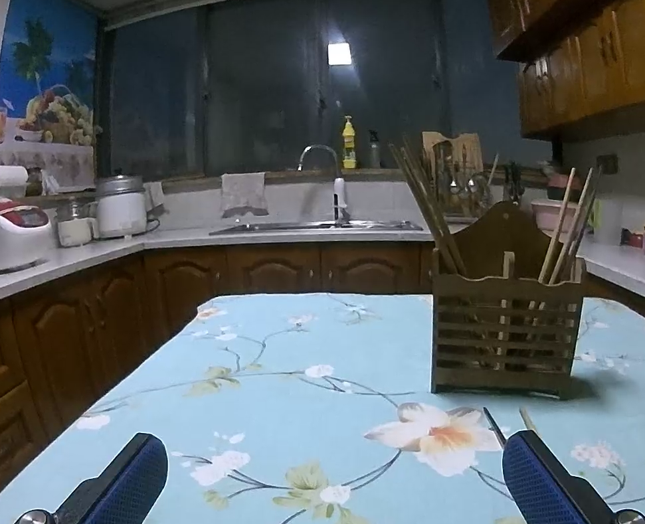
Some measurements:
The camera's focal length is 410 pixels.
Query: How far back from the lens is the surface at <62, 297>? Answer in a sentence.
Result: The distance from the camera to the surface at <62, 297> is 1.04m.
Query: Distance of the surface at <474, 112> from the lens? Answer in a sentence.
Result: The surface at <474, 112> is at a depth of 1.97m.
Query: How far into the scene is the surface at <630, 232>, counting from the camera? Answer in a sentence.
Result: Measured from the camera, the surface at <630, 232> is 1.25m away.
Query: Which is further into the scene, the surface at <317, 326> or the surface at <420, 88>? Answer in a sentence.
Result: Looking at the surface at <317, 326> and the surface at <420, 88>, the one further back is the surface at <420, 88>.
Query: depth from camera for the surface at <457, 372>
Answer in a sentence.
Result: Looking through the camera, the surface at <457, 372> is about 0.36m away.
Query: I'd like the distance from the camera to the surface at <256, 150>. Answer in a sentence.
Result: The range from the camera to the surface at <256, 150> is 2.13m.
